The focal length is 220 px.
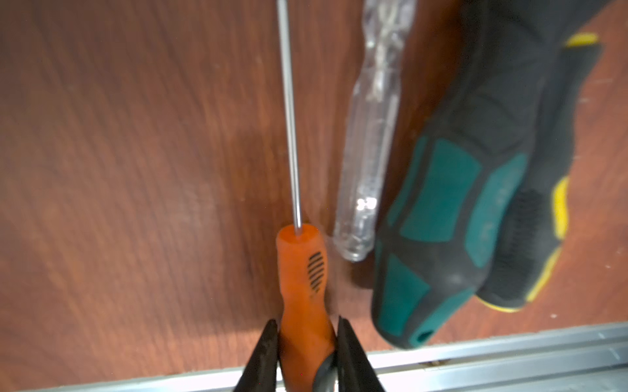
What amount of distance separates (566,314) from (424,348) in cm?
8.6

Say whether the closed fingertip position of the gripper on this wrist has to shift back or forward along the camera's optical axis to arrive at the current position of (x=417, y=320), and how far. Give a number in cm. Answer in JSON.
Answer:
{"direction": "back", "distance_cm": 2.5}

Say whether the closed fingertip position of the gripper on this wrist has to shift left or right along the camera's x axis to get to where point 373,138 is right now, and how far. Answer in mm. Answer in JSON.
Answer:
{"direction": "right", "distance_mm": 22}

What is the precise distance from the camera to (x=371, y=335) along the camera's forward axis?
11.3 cm

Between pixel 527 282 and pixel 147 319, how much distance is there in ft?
0.462

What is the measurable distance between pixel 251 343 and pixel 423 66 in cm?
12.5

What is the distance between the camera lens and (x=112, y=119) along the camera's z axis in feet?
0.204

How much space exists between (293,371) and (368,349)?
56 mm

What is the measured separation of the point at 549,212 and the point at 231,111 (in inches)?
3.76

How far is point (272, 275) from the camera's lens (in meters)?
0.090

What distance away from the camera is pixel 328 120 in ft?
0.225

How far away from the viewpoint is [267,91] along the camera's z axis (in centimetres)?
6.4

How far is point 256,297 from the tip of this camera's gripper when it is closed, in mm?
25

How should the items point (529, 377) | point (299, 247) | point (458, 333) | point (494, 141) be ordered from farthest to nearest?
1. point (529, 377)
2. point (458, 333)
3. point (299, 247)
4. point (494, 141)

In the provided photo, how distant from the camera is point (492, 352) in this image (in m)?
0.134

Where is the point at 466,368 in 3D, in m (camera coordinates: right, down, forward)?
(0.097, 0.097, 0.136)

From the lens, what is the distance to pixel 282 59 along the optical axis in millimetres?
60

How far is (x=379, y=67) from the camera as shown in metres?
0.064

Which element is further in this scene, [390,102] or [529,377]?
[529,377]

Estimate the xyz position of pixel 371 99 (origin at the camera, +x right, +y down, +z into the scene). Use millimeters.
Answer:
(19, -29, 67)

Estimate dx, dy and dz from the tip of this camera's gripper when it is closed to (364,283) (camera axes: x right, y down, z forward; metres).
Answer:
(0.025, -0.017, 0.004)

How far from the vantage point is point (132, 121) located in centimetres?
6.3

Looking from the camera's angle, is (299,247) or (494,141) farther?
(299,247)

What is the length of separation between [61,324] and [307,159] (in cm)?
11.7

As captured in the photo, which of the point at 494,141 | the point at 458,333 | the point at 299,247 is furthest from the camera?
the point at 458,333

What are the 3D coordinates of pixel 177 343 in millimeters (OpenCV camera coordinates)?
(-60, 60, 100)

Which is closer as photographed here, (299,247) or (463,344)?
(299,247)
